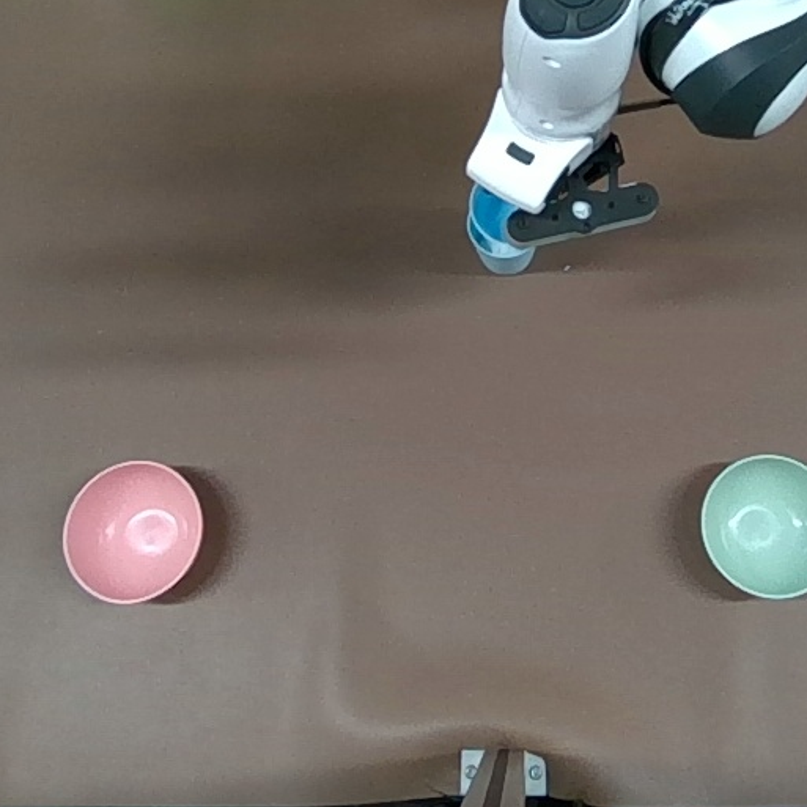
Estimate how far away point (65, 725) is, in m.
0.978
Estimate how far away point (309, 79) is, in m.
1.218
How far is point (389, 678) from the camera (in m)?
0.979
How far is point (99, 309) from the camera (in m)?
1.125
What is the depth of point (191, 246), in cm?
114.8
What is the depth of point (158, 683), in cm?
99.4
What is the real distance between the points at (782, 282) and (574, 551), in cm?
36.3
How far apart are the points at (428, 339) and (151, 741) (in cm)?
46.7
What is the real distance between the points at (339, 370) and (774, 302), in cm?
46.9
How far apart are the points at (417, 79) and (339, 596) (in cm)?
58.2
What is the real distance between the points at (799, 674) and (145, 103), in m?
0.934
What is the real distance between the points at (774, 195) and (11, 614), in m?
0.902
